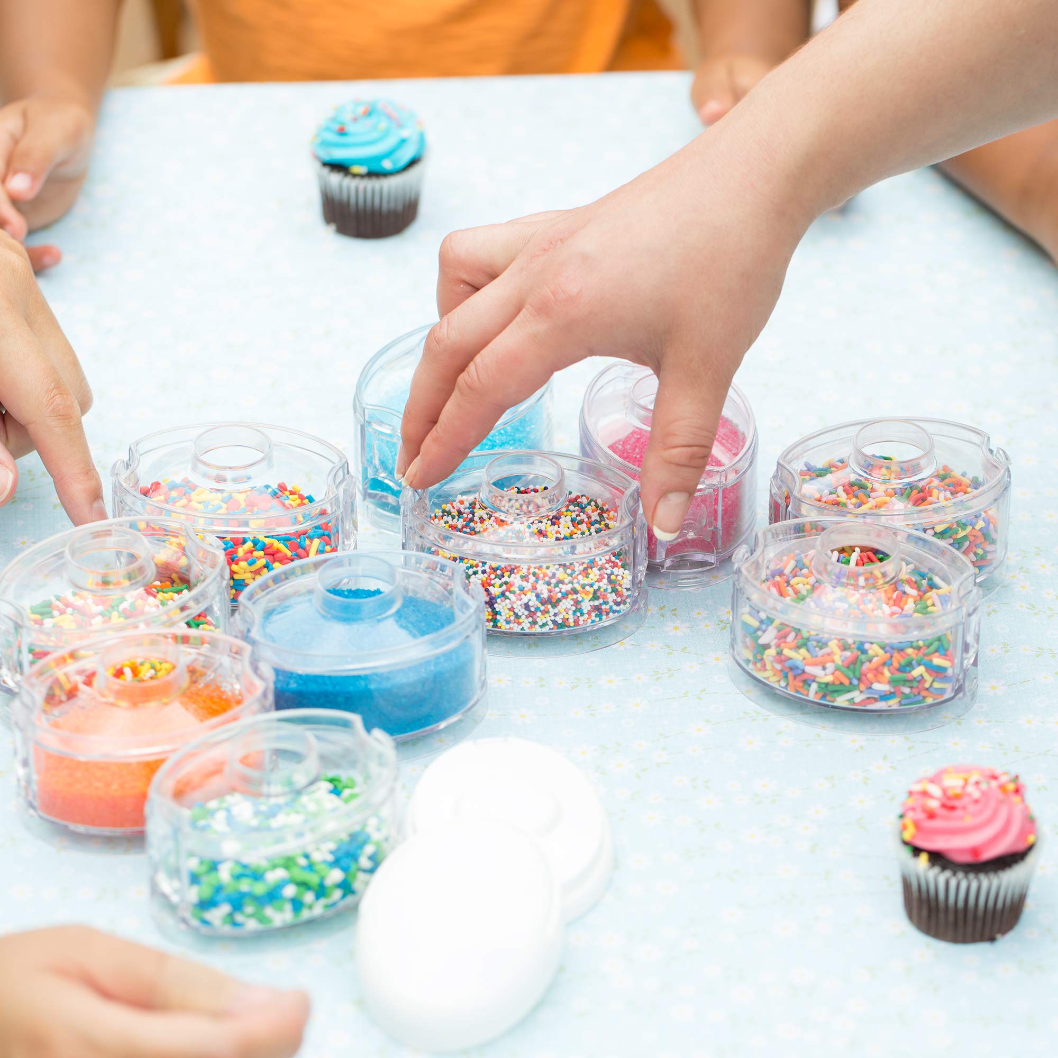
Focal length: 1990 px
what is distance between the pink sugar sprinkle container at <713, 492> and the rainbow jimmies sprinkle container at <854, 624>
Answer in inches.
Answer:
The direct distance between the pink sugar sprinkle container at <713, 492> and the rainbow jimmies sprinkle container at <854, 624> works out to 3.3in.
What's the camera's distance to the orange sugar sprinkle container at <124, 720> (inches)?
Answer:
From where the picture was taken, the orange sugar sprinkle container at <124, 720> is about 21.9in away.
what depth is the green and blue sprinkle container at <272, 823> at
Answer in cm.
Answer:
The green and blue sprinkle container at <272, 823> is at a depth of 52.3cm.
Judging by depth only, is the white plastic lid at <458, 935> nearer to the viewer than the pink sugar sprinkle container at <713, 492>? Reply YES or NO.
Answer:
YES
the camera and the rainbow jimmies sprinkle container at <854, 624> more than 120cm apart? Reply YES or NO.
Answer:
NO
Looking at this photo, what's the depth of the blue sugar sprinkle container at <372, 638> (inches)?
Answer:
The blue sugar sprinkle container at <372, 638> has a depth from the camera of 23.2in.
